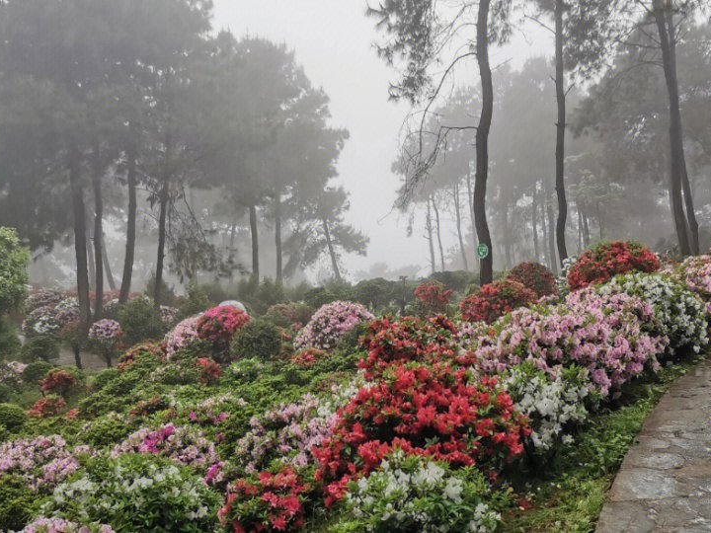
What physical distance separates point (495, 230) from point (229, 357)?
3678cm

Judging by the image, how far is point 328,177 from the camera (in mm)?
33885

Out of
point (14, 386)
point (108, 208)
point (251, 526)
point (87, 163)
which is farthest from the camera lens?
point (108, 208)

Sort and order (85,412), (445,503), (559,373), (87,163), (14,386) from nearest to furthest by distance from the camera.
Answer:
1. (445,503)
2. (559,373)
3. (85,412)
4. (14,386)
5. (87,163)

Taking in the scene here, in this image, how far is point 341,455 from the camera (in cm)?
407

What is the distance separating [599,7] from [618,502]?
17818 millimetres

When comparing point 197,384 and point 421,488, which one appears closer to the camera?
point 421,488

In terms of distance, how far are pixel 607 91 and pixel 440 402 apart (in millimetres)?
20931

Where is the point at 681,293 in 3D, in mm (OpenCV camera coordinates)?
(4266, 354, 6629)

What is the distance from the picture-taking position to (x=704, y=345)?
6.47 metres

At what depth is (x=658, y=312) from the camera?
6049 mm

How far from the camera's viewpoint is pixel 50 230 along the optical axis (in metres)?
21.5

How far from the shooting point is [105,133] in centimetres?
1973

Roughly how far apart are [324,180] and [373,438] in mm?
30512

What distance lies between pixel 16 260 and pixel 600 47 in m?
18.6

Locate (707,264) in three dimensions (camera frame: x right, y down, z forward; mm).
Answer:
(6039, -43, 8679)

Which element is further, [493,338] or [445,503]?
[493,338]

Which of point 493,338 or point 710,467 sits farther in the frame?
point 493,338

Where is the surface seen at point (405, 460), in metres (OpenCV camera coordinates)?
(0.32, 1.23, 3.30)

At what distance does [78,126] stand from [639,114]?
25154 millimetres

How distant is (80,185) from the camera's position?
20.2 metres

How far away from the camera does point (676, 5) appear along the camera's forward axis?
15.9 m

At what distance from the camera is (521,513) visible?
11.3ft
